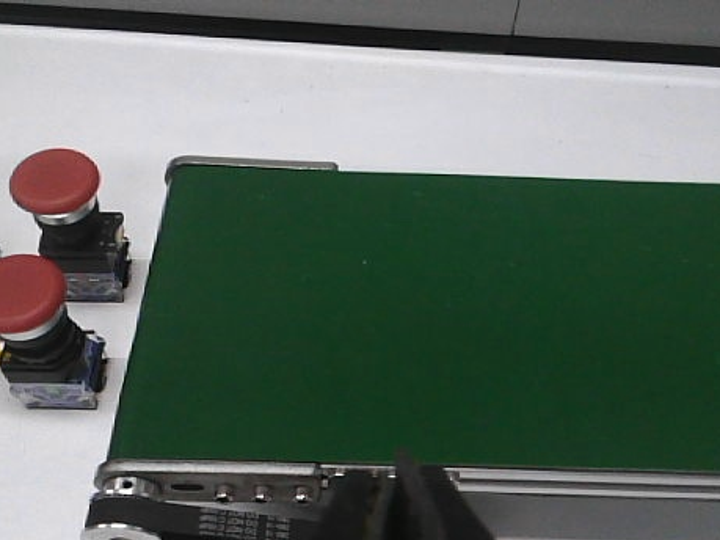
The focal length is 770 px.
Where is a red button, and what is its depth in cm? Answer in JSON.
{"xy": [54, 181], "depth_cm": 34.2}
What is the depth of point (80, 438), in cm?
35.6
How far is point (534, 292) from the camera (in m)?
0.330
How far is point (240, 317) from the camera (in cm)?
31.6
